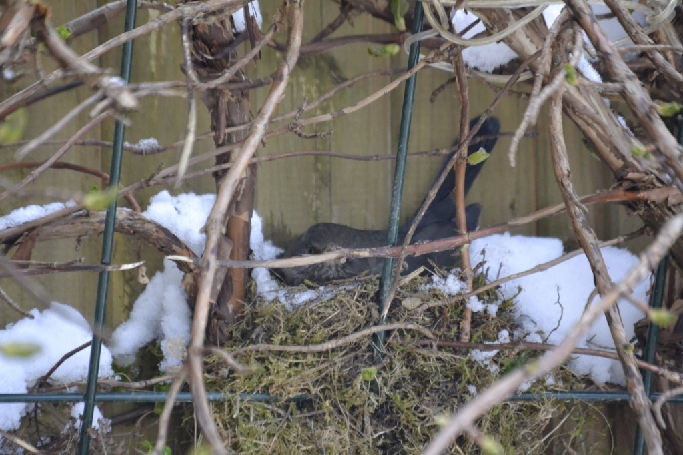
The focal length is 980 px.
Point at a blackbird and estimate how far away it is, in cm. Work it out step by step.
Location: (424, 230)
Edges: (287, 283), (495, 140)
Size in pixels = √((495 − 287)² + (283 − 140)²) = 252 px
Physical size ≈ 22.2 cm
Depth = focal length × physical size / size in pixels = 980 × 22.2 / 252 = 86.3 cm
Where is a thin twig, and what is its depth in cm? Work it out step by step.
Location: (461, 190)
Edges: (459, 53), (463, 340)
Size in pixels = √((463 − 459)² + (340 − 53)²) = 287 px
Physical size ≈ 21.5 cm
Depth = focal length × physical size / size in pixels = 980 × 21.5 / 287 = 73.4 cm
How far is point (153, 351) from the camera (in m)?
0.748
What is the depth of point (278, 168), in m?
0.816
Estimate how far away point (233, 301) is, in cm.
73.0
